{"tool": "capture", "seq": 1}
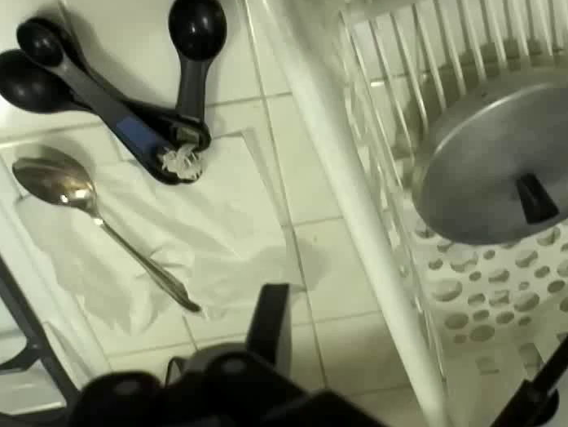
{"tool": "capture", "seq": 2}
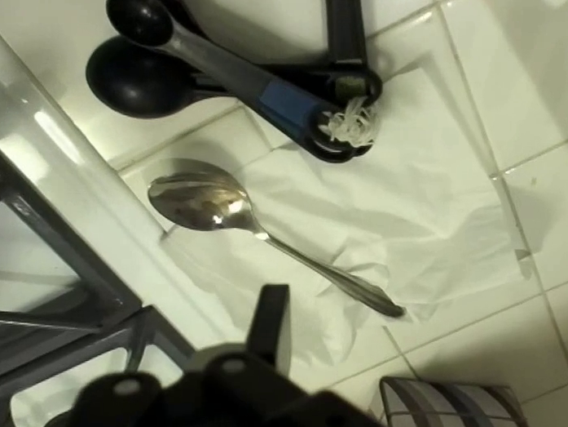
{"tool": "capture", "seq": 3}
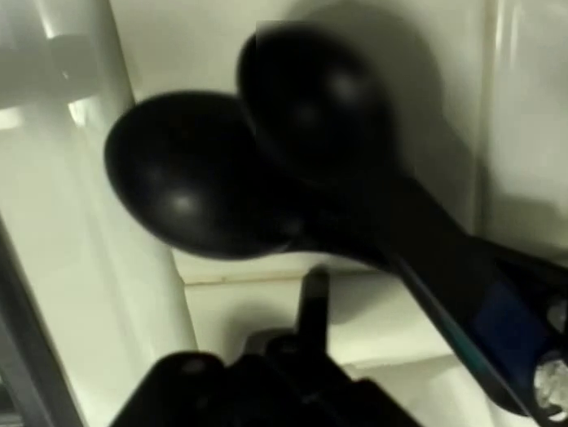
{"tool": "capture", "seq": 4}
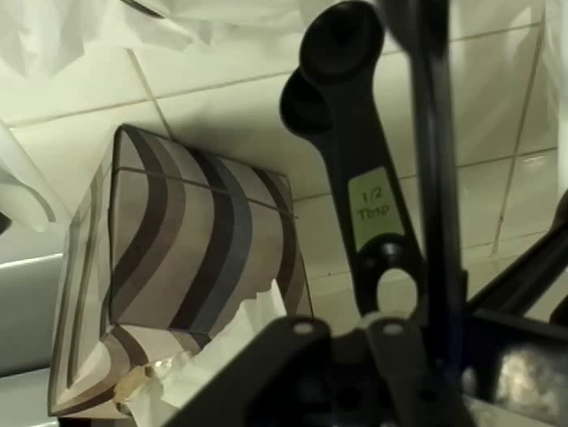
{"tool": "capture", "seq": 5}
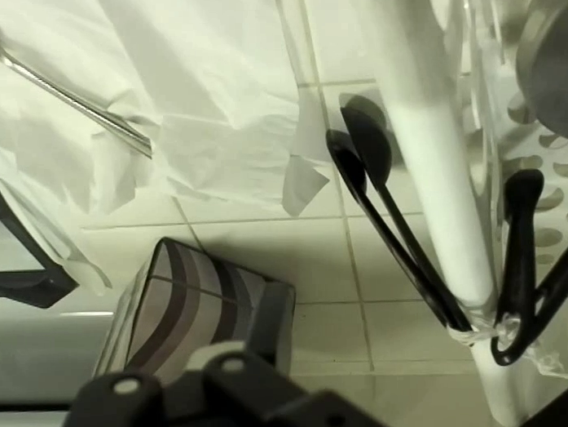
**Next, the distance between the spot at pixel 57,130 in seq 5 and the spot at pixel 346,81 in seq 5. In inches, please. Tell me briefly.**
Roughly 6.9 in.

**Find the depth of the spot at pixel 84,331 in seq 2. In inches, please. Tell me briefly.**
Roughly 14.9 in from the viewpoint.

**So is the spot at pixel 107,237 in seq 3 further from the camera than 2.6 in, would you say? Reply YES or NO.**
YES.

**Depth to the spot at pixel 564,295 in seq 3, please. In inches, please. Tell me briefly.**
It's about 5.7 in away.

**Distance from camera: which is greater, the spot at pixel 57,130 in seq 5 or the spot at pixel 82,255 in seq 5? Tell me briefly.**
The spot at pixel 82,255 in seq 5 is more distant.

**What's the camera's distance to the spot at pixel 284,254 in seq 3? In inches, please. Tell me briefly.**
About 6.4 in.

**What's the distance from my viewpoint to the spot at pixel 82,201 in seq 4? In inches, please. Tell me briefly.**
Close to 15.5 in.

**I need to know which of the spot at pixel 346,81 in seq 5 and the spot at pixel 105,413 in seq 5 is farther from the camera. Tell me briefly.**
The farther one is the spot at pixel 346,81 in seq 5.

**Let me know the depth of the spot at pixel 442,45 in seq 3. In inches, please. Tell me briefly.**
About 5.1 in from the camera.

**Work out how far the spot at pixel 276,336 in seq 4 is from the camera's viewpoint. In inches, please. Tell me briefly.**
4.7 in from the camera.

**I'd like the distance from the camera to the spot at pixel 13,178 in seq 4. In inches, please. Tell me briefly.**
About 15.4 in.

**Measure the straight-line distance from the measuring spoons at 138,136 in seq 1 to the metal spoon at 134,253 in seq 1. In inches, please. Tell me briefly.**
Estimated: 4.4 in.

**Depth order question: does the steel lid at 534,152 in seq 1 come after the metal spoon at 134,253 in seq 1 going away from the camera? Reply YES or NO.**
NO.

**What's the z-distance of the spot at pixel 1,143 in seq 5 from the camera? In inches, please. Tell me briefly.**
About 14.3 in from the camera.

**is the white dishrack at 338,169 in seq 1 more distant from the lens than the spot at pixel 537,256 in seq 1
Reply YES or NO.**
NO.

